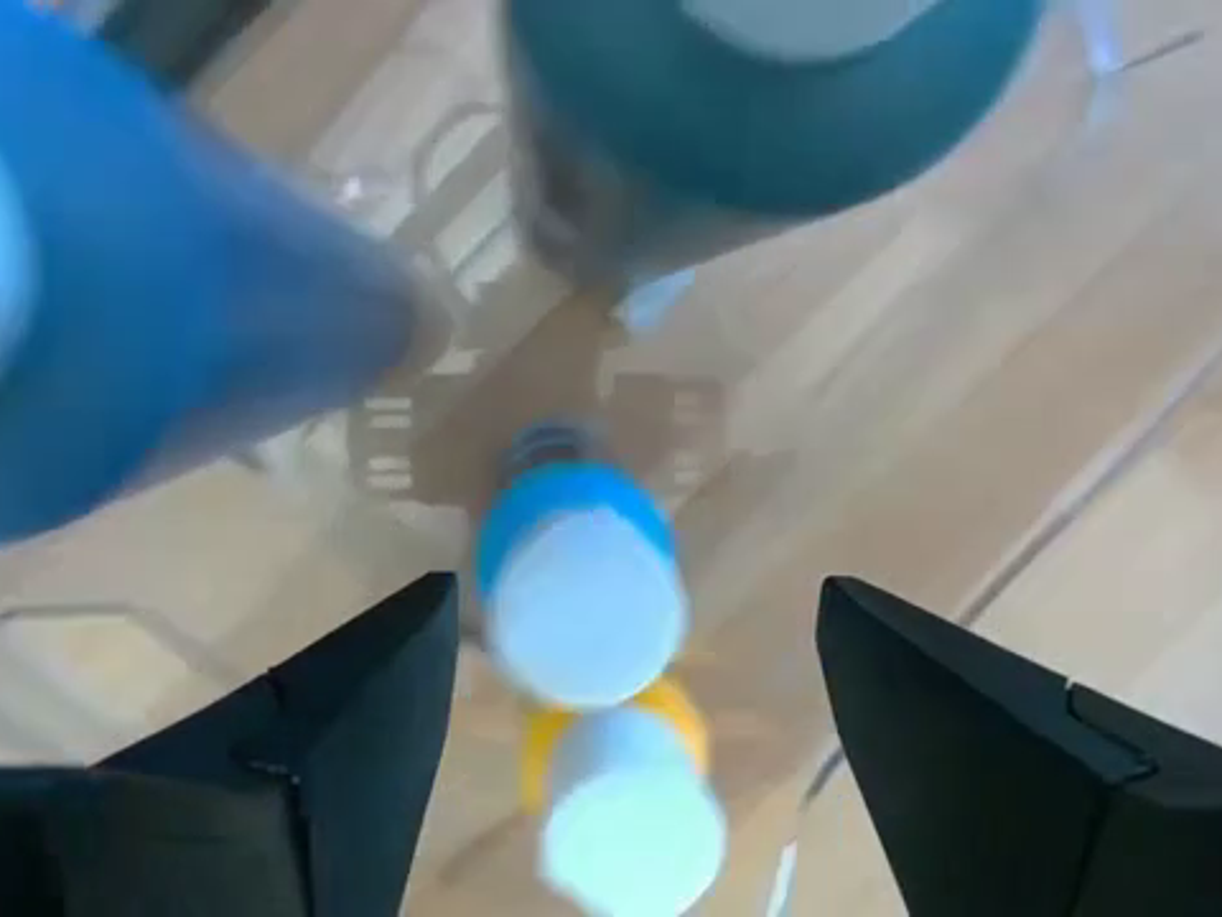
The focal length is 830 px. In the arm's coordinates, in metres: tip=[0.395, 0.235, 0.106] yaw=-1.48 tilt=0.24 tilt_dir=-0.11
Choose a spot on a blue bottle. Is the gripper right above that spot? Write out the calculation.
Blue bottle: at (579, 592)
Going straight down, the gripper lands at: (632, 601)
Error right in the picture: about -0.007 m
Error up in the picture: about 0.002 m
Picture right, in the arm's axes = (cos(yaw), sin(yaw)) = (cos(-1.48), sin(-1.48)) = (0.091, -0.996)
Picture up, in the arm's axes = (-sin(yaw), cos(yaw)) = (0.996, 0.091)
Move = error right * picture right + error up * picture up = -0.007 * (0.091, -0.996) + 0.002 * (0.996, 0.091) = (0.001, 0.007) m
Target = tip + move = (0.395, 0.235) + (0.001, 0.007) = (0.396, 0.242) m
Length of the move = sqrt(0.001^2 + 0.007^2) = 0.007 m
Lined up (within 0.02 m)? 0.007 < 0.02, so yes
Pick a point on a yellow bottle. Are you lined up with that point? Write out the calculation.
Yellow bottle: at (627, 803)
Going straight down, the gripper lands at: (632, 601)
Error right in the picture: about 0.000 m
Error up in the picture: about -0.031 m
Picture right, in the arm's axes = (cos(yaw), sin(yaw)) = (cos(-1.48), sin(-1.48)) = (0.091, -0.996)
Picture up, in the arm's axes = (-sin(yaw), cos(yaw)) = (0.996, 0.091)
Move = error right * picture right + error up * picture up = 0.000 * (0.091, -0.996) + (-0.031) * (0.996, 0.091) = (-0.031, -0.003) m
Target = tip + move = (0.395, 0.235) + (-0.031, -0.003) = (0.364, 0.232) m
Length of the move = sqrt((-0.031)^2 + (-0.003)^2) = 0.031 m
Lined up (within 0.02 m)? 0.031 >= 0.02, so no
